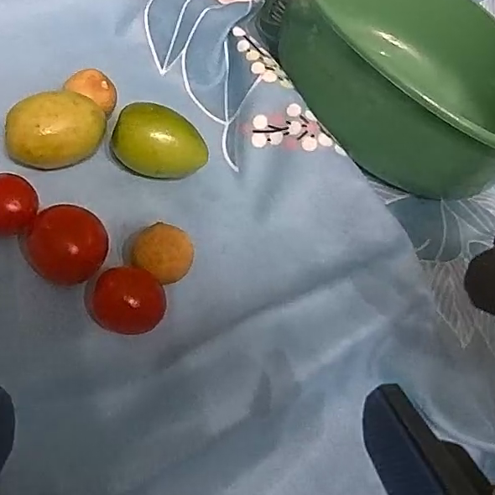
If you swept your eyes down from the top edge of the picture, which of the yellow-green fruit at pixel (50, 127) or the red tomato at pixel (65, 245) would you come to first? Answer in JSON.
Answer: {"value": "the yellow-green fruit"}
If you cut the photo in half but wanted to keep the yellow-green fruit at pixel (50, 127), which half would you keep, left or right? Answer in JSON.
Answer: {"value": "left"}
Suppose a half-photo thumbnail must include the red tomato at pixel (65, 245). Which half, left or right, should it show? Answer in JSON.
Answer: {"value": "left"}
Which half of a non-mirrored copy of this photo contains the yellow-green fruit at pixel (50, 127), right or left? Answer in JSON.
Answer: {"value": "left"}
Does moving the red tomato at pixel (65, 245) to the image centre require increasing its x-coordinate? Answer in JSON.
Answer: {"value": "yes"}
